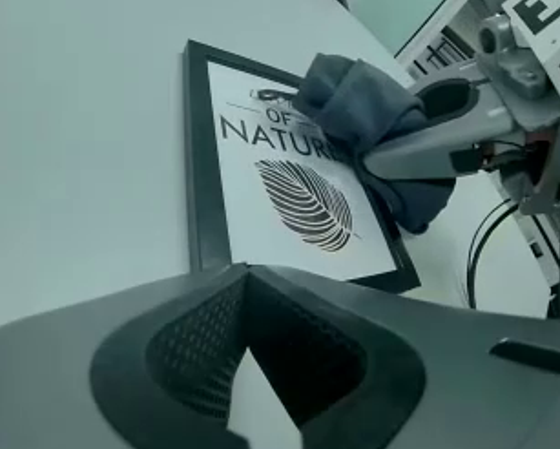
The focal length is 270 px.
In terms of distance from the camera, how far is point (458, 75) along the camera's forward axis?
170 mm

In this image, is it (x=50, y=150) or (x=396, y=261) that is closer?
(x=50, y=150)

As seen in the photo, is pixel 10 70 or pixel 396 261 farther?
pixel 396 261

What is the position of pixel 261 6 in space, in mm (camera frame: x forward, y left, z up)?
(315, 19, 313)

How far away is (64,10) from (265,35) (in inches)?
8.59

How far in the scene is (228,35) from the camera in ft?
0.74

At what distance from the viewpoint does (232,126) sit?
6.43 inches

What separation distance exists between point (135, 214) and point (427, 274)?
22.2 centimetres

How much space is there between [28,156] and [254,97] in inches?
6.07

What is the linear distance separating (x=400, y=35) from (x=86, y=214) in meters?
2.58

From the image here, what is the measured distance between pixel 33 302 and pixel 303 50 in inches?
14.22

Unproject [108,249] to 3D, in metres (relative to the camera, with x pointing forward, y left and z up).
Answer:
(0.101, 0.067, -0.013)

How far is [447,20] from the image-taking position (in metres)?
1.75

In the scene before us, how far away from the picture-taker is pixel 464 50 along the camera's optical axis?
2110 mm

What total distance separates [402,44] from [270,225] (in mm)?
2573

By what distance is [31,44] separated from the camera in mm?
102

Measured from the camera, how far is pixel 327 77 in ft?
0.51

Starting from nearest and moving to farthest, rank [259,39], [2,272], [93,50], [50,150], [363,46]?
[2,272] < [50,150] < [93,50] < [259,39] < [363,46]

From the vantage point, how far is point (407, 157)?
0.17m

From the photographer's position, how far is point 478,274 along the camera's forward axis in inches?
11.86

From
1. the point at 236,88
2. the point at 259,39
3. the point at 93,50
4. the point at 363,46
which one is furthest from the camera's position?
the point at 363,46

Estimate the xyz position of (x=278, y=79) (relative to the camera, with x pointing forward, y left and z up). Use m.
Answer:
(0.220, -0.001, 0.127)
